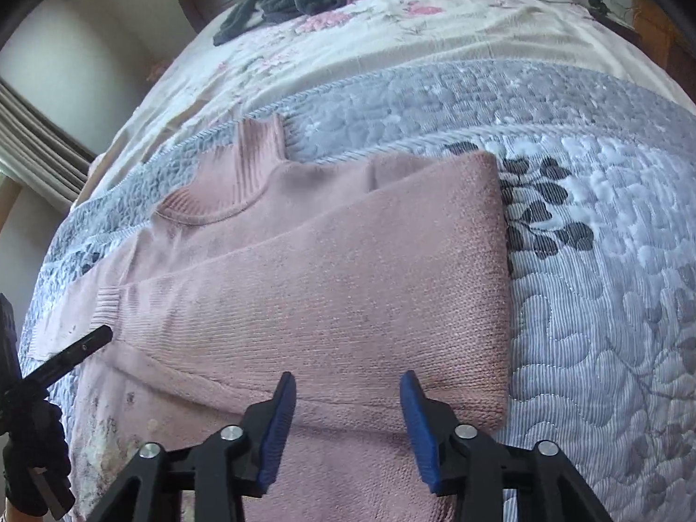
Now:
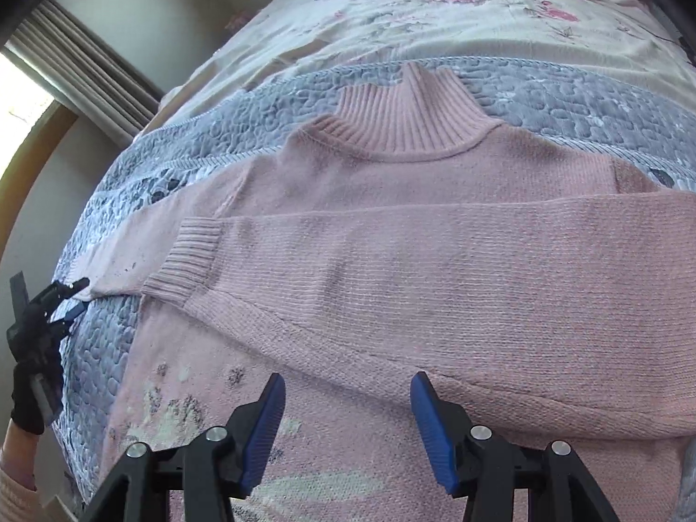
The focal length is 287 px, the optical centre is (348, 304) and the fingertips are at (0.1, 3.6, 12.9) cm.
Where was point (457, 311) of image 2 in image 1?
[226, 335]
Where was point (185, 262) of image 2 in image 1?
[102, 322]
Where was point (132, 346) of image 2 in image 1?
[78, 390]
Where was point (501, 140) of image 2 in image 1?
[278, 181]
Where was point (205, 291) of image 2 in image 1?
[114, 342]
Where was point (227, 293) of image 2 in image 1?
[126, 342]
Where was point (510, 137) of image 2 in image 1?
[283, 176]
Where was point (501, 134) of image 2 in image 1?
[278, 175]
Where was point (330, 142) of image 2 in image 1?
[173, 216]
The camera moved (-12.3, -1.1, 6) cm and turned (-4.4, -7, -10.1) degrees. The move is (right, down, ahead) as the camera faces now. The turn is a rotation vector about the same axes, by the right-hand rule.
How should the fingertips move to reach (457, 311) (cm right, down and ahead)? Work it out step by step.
Match in image 1: (226, 335)
Lens distortion: too large to triangulate
Depth by eye ≈ 14.2 cm
Right of the camera ≈ 5.7 cm
Down from the camera ≈ 0.4 cm
Offset = (right, down, depth) - fingertips = (5.7, 0.4, 14.2) - (0.1, 3.6, 12.9) = (5.6, -3.2, 1.3) cm
Between the fingers? no
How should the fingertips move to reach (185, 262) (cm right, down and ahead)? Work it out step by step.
Match in image 1: (102, 322)
Lens distortion: too large to triangulate
Depth by eye ≈ 24.2 cm
Right of the camera ≈ -15.7 cm
Down from the camera ≈ -4.1 cm
Offset = (right, down, depth) - fingertips = (-15.7, -4.1, 24.2) - (0.1, 3.6, 12.9) = (-15.8, -7.7, 11.3) cm
Between the fingers? no
